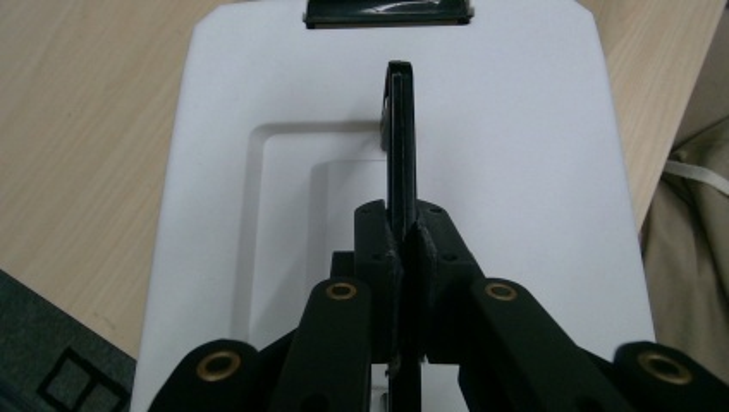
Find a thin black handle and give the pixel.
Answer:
(399,136)

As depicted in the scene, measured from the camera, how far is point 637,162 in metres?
0.27

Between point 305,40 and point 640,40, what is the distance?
0.959ft

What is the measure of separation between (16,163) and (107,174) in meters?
0.08

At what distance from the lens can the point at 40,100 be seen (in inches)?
12.52

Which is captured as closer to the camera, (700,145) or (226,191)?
(226,191)

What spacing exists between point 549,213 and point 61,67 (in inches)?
15.96

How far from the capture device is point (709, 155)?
361 millimetres

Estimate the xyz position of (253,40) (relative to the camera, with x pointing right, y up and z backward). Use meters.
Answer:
(-0.044, 0.067, -0.149)

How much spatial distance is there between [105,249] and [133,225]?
0.03 m

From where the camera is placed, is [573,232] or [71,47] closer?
[573,232]

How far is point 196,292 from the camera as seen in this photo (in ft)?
0.39

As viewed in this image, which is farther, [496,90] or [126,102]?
[126,102]

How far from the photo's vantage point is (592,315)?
10.9 cm

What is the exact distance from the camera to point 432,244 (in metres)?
0.08

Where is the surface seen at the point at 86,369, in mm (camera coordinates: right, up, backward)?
(-727, -429, -968)

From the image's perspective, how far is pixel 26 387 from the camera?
97.0cm

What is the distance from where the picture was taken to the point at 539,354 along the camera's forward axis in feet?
0.17
